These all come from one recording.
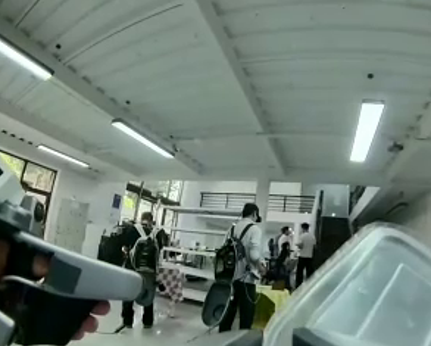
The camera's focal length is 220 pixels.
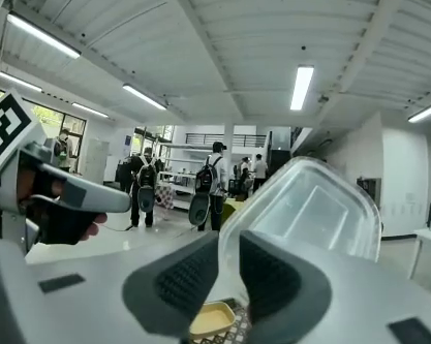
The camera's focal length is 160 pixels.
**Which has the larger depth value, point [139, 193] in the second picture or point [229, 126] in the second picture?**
point [229, 126] in the second picture

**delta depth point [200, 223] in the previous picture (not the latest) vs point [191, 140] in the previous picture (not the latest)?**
99 cm

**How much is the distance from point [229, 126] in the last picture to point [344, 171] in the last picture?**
368 cm

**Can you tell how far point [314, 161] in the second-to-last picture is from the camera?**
375 cm

